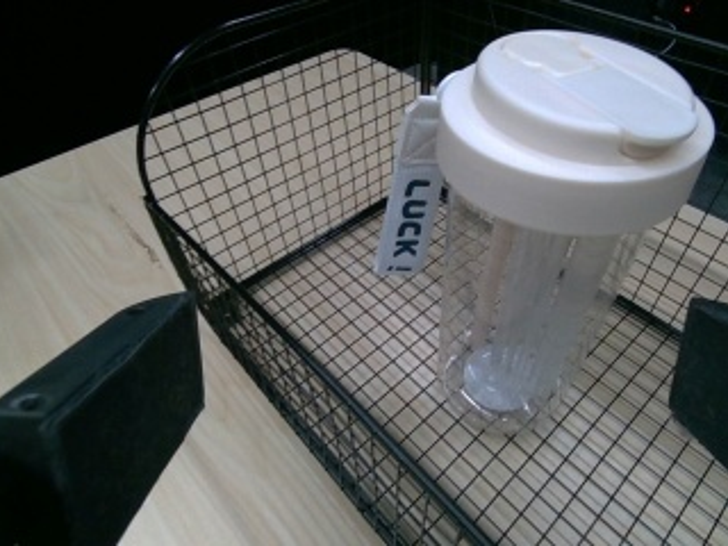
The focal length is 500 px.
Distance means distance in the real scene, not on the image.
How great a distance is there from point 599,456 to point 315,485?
5.77 inches

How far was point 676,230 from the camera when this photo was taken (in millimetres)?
355

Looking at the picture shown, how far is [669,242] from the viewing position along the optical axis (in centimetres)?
34.7

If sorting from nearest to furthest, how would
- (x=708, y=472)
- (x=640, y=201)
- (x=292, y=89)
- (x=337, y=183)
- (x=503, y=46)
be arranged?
(x=640, y=201), (x=503, y=46), (x=708, y=472), (x=337, y=183), (x=292, y=89)

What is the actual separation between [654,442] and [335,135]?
1.188 feet

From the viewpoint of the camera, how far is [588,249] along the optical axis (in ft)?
0.51

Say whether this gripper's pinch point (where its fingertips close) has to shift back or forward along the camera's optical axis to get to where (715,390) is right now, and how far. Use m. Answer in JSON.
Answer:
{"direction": "back", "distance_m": 0.034}

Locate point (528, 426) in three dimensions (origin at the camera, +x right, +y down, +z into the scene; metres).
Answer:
(0.086, 0.079, 0.252)

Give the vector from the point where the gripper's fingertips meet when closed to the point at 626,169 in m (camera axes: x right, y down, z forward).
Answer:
(0.057, -0.034, 0.018)

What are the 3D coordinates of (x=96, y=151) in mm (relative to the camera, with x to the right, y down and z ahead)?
(-251, -115, 475)

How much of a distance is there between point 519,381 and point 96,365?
0.18m

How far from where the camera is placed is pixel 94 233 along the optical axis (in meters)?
0.40

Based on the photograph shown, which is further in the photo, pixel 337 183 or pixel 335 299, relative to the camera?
pixel 337 183

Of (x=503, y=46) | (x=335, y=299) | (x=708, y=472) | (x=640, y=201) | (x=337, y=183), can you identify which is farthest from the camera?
(x=337, y=183)

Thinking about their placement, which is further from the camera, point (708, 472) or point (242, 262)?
point (242, 262)

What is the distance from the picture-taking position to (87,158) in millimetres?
468

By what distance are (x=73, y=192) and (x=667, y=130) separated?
45.0 centimetres

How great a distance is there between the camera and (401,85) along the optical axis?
0.54m

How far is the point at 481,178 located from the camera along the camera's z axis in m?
0.14

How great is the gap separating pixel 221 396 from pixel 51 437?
244 mm

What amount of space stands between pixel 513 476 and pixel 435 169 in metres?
0.16

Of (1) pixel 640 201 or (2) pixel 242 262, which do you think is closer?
(1) pixel 640 201

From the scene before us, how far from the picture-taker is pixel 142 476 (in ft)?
0.24

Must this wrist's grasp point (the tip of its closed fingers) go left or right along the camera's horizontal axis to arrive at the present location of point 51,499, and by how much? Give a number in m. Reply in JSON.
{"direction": "left", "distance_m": 0.049}

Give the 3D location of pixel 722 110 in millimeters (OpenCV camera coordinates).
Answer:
(1048, -476, 1388)

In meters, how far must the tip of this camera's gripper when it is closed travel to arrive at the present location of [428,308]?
0.21

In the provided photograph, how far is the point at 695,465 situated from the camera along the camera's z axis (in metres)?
0.24
